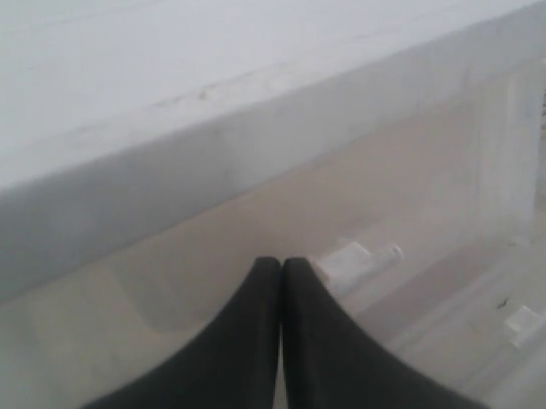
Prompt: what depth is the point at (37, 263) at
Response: About 0.085m

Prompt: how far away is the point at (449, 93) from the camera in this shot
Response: About 0.135m

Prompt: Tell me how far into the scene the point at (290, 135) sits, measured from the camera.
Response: About 0.109m

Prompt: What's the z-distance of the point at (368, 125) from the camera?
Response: About 0.122m

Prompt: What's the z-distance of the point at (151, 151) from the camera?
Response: About 0.090m

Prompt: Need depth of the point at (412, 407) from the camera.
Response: About 0.065m

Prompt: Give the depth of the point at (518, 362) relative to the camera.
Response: About 0.238m

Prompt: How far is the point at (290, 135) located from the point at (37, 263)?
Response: About 0.055m

